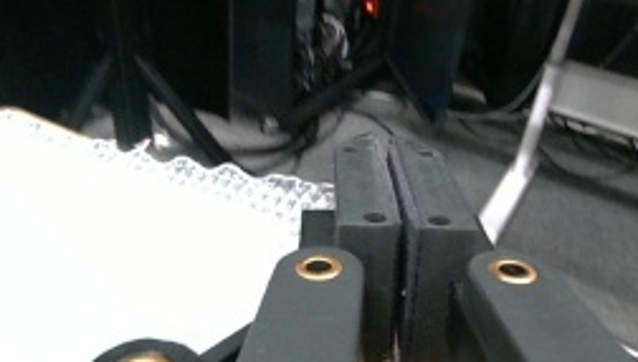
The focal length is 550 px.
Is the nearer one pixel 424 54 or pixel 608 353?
pixel 608 353

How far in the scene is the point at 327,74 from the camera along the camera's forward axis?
5.953 feet

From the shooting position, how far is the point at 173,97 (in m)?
1.522

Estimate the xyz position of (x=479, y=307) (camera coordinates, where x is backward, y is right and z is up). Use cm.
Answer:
(-6.9, 2.0, -1.6)

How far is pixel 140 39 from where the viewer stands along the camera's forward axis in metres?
1.493

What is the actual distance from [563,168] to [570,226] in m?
0.282

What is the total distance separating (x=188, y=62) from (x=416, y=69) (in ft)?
2.277

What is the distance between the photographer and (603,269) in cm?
134.4

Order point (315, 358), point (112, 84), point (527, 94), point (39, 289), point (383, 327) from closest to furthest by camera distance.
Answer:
point (315, 358), point (383, 327), point (39, 289), point (112, 84), point (527, 94)

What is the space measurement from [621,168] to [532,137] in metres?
0.414

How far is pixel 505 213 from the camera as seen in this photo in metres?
1.450

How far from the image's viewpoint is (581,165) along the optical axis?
1.708 m

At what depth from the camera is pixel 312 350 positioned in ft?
0.192

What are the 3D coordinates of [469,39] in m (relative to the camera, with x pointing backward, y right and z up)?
(-1.935, 0.540, 0.508)

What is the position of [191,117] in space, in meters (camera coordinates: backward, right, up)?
(-1.529, -0.351, 0.176)

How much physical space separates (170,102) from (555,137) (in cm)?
124.9

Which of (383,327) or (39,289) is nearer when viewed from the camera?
(383,327)

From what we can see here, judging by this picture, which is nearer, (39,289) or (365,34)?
(39,289)

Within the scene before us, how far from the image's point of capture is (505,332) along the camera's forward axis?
2.43 inches

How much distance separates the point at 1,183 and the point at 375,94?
1880 millimetres

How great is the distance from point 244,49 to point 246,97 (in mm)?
157

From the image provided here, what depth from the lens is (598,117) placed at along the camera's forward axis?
143.8 centimetres

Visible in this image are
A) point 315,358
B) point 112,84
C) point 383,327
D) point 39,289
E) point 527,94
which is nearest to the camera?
point 315,358
